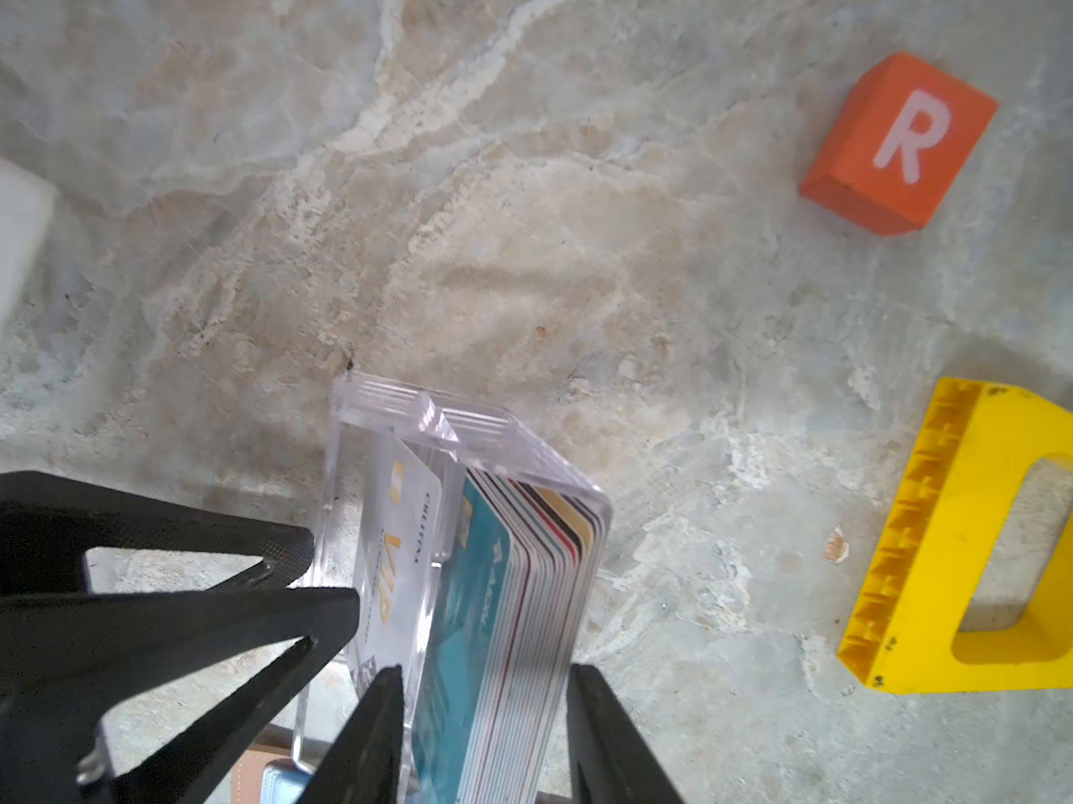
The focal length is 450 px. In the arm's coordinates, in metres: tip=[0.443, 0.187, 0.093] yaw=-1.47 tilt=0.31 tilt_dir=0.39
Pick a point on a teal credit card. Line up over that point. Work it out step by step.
Teal credit card: pixel (474, 573)
Spot straight below the gripper: (481, 688)
Gap right in the image ≈ -0.002 m
Gap up in the image ≈ 0.021 m
Image right, in the arm's axes = (cos(yaw), sin(yaw)) = (cos(-1.47), sin(-1.47)) = (0.101, -0.995)
Image up, in the arm's axes = (-sin(yaw), cos(yaw)) = (0.995, 0.101)
Move = gap right × image right + gap up × image up = -0.002 × (0.101, -0.995) + 0.021 × (0.995, 0.101) = (0.021, 0.004) m
New position = tip + move = (0.443, 0.187) + (0.021, 0.004) = (0.464, 0.191) m
Length of the move = √(0.021² + 0.004²) = 0.021 m
Lined up before moving (within 0.02 m)? 0.021 ≥ 0.02, so no
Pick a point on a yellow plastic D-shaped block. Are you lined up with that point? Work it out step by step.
Yellow plastic D-shaped block: pixel (895, 624)
Spot straight below the gripper: (481, 688)
Gap right in the image ≈ 0.127 m
Gap up in the image ≈ -0.014 m, ignoring height (the point only appears above the landing spot because of the viewpoint)
Image right, in the arm's axes = (cos(yaw), sin(yaw)) = (cos(-1.47), sin(-1.47)) = (0.101, -0.995)
Image up, in the arm's axes = (-sin(yaw), cos(yaw)) = (0.995, 0.101)
Move = gap right × image right + gap up × image up = 0.127 × (0.101, -0.995) + (-0.014) × (0.995, 0.101) = (-0.001, -0.128) m
New position = tip + move = (0.443, 0.187) + (-0.001, -0.128) = (0.442, 0.059) m
Length of the move = √((-0.001)² + (-0.128)²) = 0.128 m
Lined up (within 0.02 m)? 0.128 ≥ 0.02, so no
